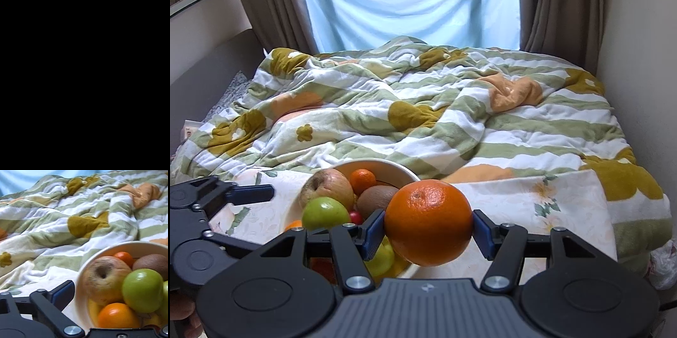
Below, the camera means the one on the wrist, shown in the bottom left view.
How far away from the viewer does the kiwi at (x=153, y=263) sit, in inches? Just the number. 9.1
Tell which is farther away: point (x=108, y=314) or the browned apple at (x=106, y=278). browned apple at (x=106, y=278)
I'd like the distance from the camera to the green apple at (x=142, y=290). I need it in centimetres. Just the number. 16.9
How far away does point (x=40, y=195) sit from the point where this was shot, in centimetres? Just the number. 90.5
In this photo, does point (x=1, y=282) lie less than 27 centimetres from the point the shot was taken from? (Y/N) N.
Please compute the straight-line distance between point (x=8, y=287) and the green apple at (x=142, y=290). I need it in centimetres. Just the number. 54.3
